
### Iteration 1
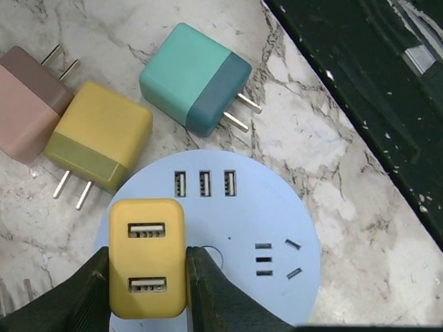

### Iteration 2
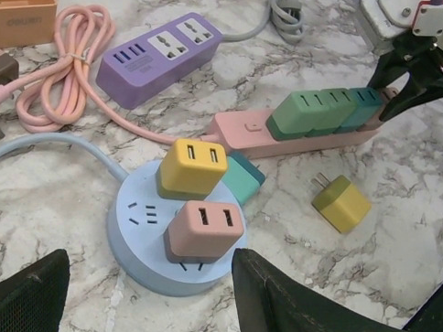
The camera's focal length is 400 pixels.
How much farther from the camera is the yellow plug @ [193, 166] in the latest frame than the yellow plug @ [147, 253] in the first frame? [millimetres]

145 mm

